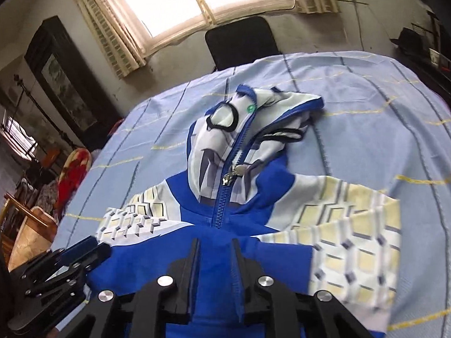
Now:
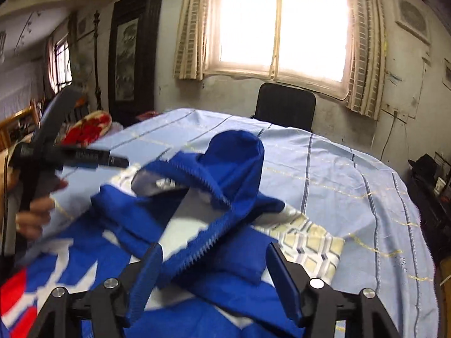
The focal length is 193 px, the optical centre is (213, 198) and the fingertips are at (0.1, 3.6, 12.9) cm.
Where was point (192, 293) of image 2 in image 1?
out of view
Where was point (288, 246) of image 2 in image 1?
[330, 243]
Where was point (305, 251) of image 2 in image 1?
[354, 241]
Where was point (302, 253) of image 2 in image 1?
[351, 247]
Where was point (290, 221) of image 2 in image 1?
[317, 197]
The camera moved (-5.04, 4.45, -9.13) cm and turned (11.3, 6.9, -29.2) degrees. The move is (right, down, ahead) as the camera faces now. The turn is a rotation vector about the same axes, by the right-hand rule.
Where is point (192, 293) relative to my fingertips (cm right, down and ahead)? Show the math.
Same point in image 1: out of view, so can't triangulate
Estimated depth ~ 17.9 cm
Right of the camera ~ -2.1 cm
Down from the camera ~ 9.7 cm
From the fingertips = (right, down, depth) - fingertips = (-2.1, 9.7, 17.9) - (0.1, 3.6, 12.9) = (-2.2, 6.1, 5.0) cm
Between the fingers? no
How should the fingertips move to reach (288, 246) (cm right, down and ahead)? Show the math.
Same point in image 1: (330, 243)
Lens distortion: too large to triangulate
Estimated depth ~ 22.8 cm
Right of the camera ~ 9.7 cm
Down from the camera ~ 6.1 cm
From the fingertips = (right, down, depth) - fingertips = (9.7, 6.1, 22.8) - (0.1, 3.6, 12.9) = (9.6, 2.5, 9.9) cm
Between the fingers? no
